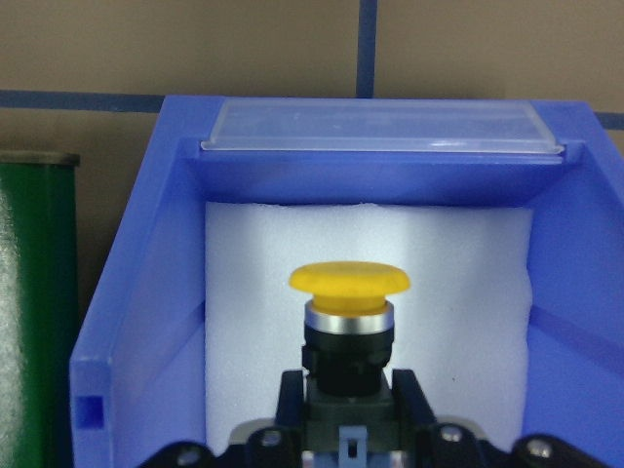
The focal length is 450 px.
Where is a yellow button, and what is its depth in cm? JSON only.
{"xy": [347, 288], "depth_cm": 14.4}
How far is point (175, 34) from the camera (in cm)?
25.7
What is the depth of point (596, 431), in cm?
19.0
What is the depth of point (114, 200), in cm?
26.4
